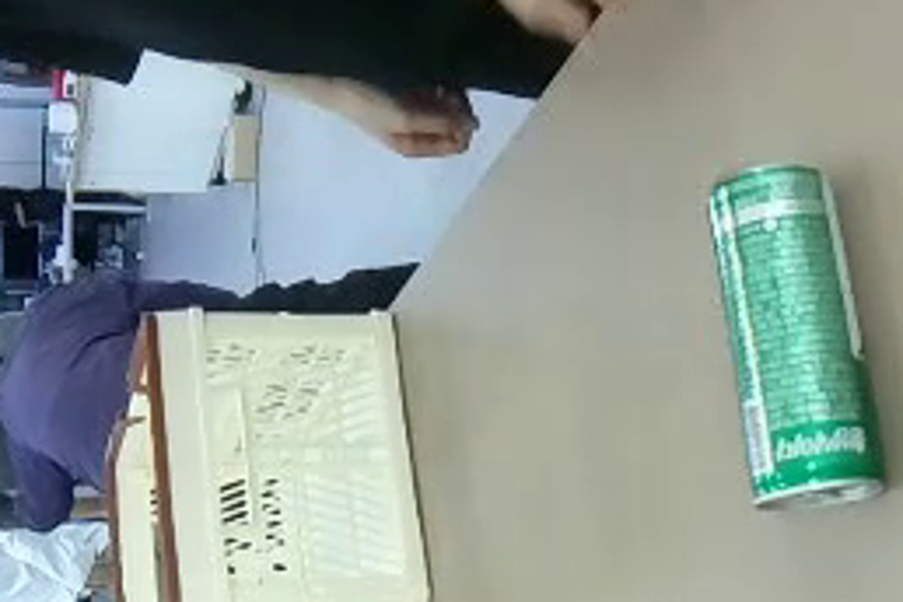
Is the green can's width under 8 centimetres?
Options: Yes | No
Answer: Yes
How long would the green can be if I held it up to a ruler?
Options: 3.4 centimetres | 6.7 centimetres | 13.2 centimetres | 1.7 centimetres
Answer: 13.2 centimetres
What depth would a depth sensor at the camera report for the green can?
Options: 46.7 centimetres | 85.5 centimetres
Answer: 46.7 centimetres
